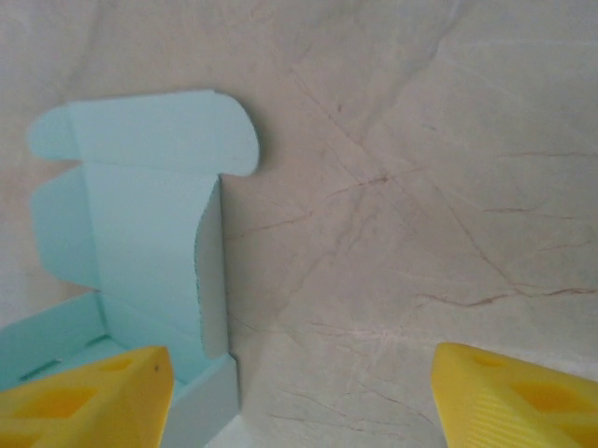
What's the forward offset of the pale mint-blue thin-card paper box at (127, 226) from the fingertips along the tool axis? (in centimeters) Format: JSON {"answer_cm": 14.7}
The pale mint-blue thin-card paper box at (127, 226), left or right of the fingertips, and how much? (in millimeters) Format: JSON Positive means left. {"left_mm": 112}
